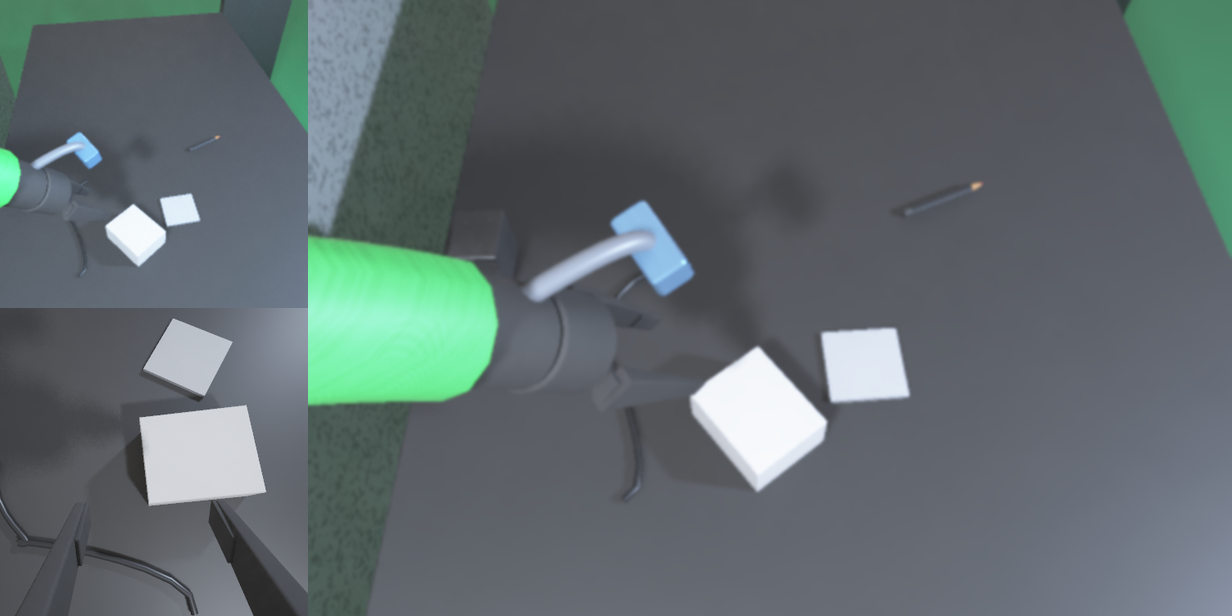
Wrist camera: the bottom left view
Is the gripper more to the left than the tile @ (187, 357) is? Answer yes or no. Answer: Yes
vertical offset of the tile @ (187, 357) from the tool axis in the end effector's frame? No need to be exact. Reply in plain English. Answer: The tile @ (187, 357) is 0.07 metres up.
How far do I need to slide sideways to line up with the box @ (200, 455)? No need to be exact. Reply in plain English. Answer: From here, 0.05 metres to the right.
